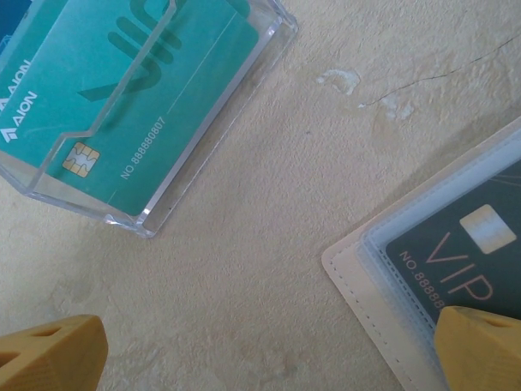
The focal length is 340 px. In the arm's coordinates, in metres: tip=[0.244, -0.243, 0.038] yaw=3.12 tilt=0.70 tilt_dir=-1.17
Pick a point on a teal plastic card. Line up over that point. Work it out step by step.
Teal plastic card: at (165, 94)
Spot straight below the gripper: (290, 313)
Gap right in the picture ≈ -0.040 m
Gap up in the picture ≈ 0.077 m
Picture right, in the arm's axes = (cos(yaw), sin(yaw)) = (cos(3.12), sin(3.12)) = (-1.000, 0.022)
Picture up, in the arm's axes = (-sin(yaw), cos(yaw)) = (-0.022, -1.000)
Move = gap right × picture right + gap up × picture up = -0.040 × (-1.000, 0.022) + 0.077 × (-0.022, -1.000) = (0.038, -0.078) m
Goal = tip + move = (0.244, -0.243) + (0.038, -0.078) = (0.282, -0.321) m
Length of the move = √(0.038² + (-0.078)²) = 0.087 m
Lined up already (within 0.02 m)? 0.087 ≥ 0.02, so no
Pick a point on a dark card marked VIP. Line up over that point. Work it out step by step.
Dark card marked VIP: at (461, 249)
Spot straight below the gripper: (290, 313)
Gap right in the picture ≈ 0.054 m
Gap up in the picture ≈ 0.022 m
Picture right, in the arm's axes = (cos(yaw), sin(yaw)) = (cos(3.12), sin(3.12)) = (-1.000, 0.022)
Picture up, in the arm's axes = (-sin(yaw), cos(yaw)) = (-0.022, -1.000)
Move = gap right × picture right + gap up × picture up = 0.054 × (-1.000, 0.022) + 0.022 × (-0.022, -1.000) = (-0.054, -0.021) m
Goal = tip + move = (0.244, -0.243) + (-0.054, -0.021) = (0.190, -0.264) m
Length of the move = √((-0.054)² + (-0.021)²) = 0.058 m
Lined up already (within 0.02 m)? 0.058 ≥ 0.02, so no
